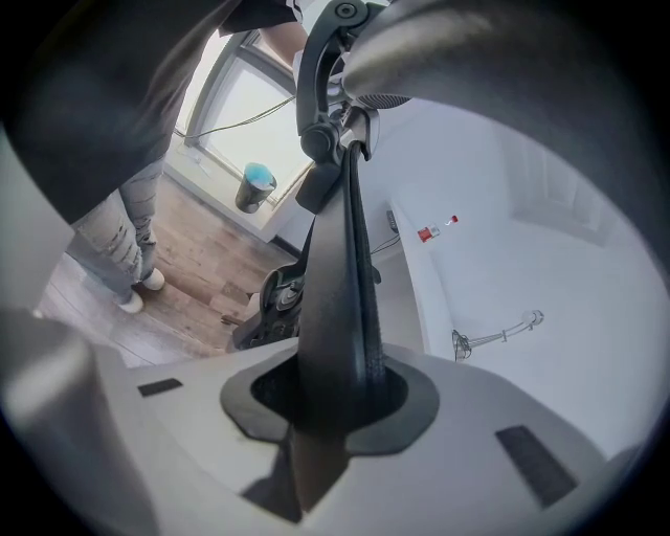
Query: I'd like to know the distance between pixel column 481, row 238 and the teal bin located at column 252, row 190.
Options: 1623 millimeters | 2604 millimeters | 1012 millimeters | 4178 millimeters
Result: 1623 millimeters
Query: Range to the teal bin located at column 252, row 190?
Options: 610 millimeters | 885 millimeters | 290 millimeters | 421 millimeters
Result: 885 millimeters
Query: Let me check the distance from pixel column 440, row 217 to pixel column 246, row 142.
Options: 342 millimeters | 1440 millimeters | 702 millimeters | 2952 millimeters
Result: 1440 millimeters
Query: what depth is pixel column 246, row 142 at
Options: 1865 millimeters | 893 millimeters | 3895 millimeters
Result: 893 millimeters
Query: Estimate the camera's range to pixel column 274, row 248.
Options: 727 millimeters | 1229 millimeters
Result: 1229 millimeters
